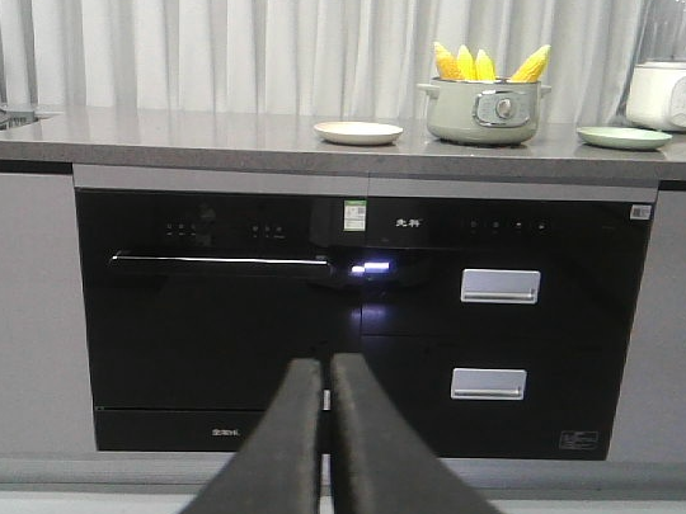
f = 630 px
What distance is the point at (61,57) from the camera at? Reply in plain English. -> The point at (61,57) appears at a camera distance of 174.2 cm.
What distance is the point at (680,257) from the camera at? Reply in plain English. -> The point at (680,257) appears at a camera distance of 133.6 cm.
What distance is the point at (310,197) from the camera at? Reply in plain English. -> The point at (310,197) appears at a camera distance of 125.6 cm.
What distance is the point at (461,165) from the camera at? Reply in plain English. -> The point at (461,165) appears at a camera distance of 124.4 cm.
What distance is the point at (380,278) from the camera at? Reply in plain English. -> The point at (380,278) appears at a camera distance of 132.3 cm.
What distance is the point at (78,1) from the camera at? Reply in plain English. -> The point at (78,1) appears at a camera distance of 173.0 cm.
